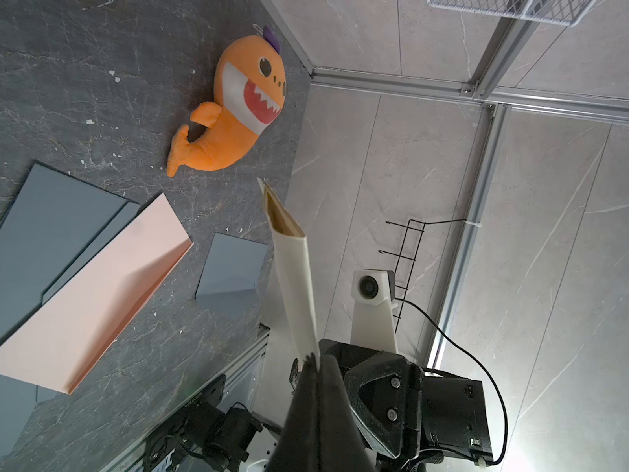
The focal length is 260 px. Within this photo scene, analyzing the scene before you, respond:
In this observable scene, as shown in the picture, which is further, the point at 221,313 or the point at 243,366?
the point at 243,366

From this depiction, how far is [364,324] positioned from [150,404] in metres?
0.418

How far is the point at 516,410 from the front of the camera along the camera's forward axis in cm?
64.5

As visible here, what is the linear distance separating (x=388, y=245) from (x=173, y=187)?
1.790 ft

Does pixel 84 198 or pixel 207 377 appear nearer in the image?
pixel 84 198

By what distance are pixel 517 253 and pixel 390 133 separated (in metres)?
0.420

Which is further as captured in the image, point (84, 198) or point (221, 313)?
point (221, 313)

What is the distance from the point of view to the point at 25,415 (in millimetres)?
289

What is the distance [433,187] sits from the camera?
26.86 inches

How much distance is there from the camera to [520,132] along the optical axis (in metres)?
0.609

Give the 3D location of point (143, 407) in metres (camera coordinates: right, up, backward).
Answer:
(-0.278, -0.260, -0.444)

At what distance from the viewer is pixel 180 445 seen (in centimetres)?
53.4

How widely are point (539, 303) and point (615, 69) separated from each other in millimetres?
456

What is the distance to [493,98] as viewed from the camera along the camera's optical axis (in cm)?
60.2

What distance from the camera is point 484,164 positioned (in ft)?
2.027

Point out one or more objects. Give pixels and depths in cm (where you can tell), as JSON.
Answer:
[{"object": "orange plush shark", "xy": [228, 115], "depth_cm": 37.6}, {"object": "envelope", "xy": [293, 278]}]

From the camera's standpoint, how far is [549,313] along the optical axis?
2.007 ft

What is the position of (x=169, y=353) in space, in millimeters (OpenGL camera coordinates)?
(-249, -188, -465)
